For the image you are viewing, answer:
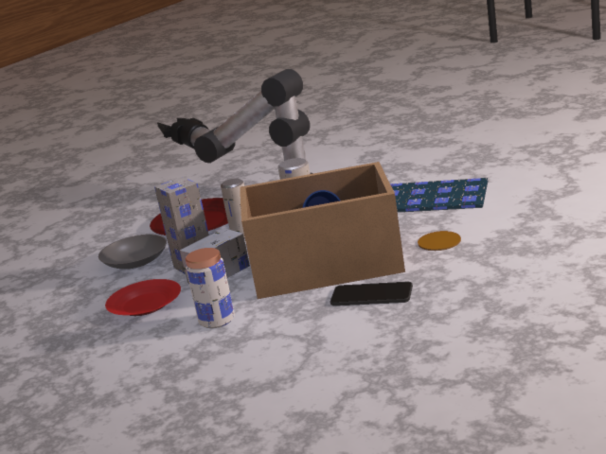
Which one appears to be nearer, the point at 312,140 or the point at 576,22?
the point at 312,140

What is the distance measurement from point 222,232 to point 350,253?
0.320 meters

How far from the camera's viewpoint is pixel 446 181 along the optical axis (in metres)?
2.304

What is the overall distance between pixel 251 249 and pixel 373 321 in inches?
11.34

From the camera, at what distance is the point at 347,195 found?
2036 millimetres

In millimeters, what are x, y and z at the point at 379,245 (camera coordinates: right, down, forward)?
(150, 36, 1880)

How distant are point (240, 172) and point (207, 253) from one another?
2.882 ft

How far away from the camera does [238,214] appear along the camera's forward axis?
217.4 cm

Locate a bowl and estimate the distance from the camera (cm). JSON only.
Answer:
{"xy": [133, 252], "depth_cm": 222.3}

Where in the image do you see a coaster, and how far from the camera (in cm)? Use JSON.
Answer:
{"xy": [439, 240], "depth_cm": 200.7}

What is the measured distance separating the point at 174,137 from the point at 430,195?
2.298 ft

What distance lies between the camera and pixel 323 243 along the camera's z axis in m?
1.869

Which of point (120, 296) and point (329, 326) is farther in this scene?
point (120, 296)

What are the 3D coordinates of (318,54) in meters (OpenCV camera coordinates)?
(0.063, -0.697, 3.855)

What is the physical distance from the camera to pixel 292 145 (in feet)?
7.732

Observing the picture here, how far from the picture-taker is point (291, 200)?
2.031 m

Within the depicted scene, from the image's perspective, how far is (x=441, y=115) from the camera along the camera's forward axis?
9.262 feet

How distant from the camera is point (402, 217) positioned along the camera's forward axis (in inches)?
85.32

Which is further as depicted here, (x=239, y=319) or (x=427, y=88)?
(x=427, y=88)
